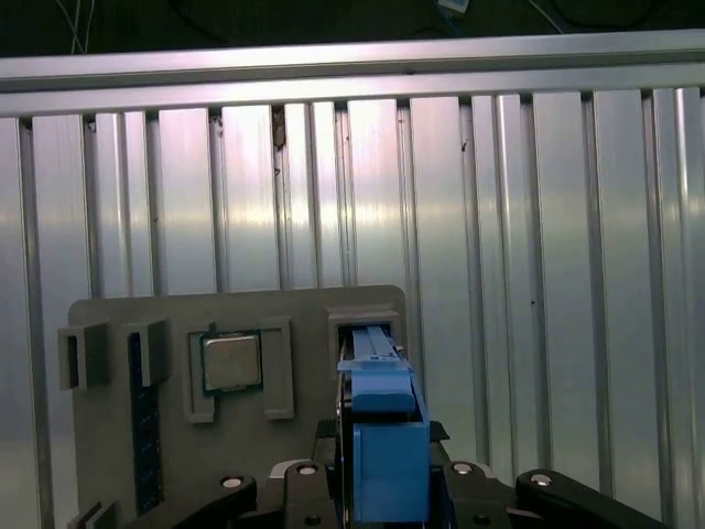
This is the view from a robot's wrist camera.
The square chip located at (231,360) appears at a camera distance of 25.9cm.
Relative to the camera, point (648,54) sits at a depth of 28.1cm.
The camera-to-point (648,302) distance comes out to 28.3cm.
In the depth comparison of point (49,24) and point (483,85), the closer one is point (483,85).
